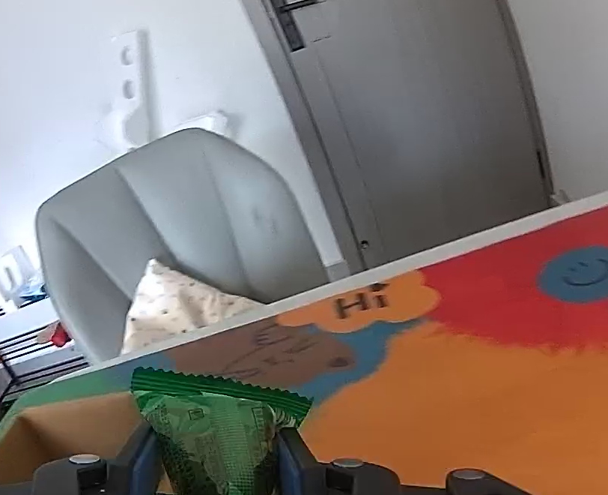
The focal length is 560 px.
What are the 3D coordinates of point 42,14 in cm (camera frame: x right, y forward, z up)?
(-89.9, 172.8, 86.3)

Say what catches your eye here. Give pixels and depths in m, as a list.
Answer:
- colourful desk (537,394): 0.350 m
- green snack packet (216,446): 0.120 m

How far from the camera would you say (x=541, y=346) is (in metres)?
0.392

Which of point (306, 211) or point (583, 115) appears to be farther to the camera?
point (306, 211)

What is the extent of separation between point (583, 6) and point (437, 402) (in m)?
1.312

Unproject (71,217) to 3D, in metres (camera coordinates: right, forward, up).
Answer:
(-0.397, 0.905, 0.058)

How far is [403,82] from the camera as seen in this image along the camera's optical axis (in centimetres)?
188.0

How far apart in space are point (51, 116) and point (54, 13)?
39.2cm

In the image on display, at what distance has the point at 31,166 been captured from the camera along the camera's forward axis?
1942 mm

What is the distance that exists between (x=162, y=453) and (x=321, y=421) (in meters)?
0.299

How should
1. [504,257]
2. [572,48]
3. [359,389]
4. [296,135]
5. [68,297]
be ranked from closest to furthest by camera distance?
[359,389] → [504,257] → [68,297] → [572,48] → [296,135]

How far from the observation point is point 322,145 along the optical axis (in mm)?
1955

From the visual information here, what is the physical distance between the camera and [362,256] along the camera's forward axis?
2121 mm

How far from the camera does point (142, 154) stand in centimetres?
101.8

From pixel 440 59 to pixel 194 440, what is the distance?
1.939m

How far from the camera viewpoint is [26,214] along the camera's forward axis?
2.015 metres

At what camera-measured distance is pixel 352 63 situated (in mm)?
1849

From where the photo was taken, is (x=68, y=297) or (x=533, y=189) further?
(x=533, y=189)
